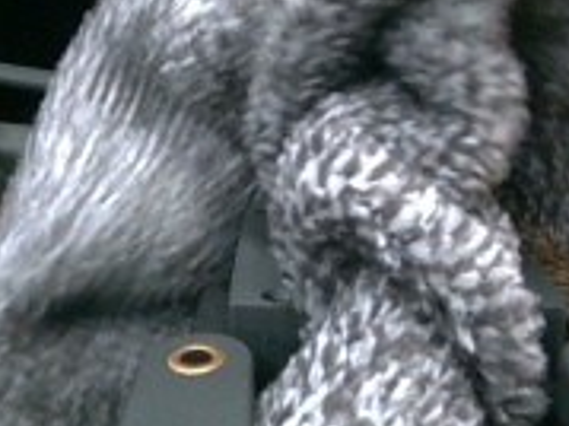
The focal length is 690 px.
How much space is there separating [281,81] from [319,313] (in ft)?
0.09

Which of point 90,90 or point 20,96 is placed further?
point 20,96

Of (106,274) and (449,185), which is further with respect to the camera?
(106,274)

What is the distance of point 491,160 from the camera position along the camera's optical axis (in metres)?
0.08

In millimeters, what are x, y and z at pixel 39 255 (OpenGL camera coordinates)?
(-34, -6, -97)

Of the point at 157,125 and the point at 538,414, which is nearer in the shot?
the point at 538,414

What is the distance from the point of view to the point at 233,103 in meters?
0.10

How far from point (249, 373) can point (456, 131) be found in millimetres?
35

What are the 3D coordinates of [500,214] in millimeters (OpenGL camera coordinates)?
(25, 0, -80)

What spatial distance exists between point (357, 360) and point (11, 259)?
0.05 metres

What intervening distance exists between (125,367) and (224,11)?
0.171ft

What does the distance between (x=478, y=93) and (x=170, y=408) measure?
1.82 inches

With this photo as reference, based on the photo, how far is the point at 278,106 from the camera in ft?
0.28

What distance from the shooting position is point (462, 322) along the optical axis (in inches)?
2.74

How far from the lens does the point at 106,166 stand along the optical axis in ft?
0.32

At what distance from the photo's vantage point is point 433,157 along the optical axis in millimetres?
76

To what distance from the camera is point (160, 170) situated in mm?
97

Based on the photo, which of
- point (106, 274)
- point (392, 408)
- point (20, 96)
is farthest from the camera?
point (20, 96)

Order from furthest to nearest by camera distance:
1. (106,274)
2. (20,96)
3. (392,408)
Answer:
(20,96) > (106,274) > (392,408)

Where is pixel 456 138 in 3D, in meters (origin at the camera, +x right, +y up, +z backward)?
(0.019, 0.008, -0.076)

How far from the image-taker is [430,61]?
0.08m

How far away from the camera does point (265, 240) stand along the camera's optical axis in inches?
3.60
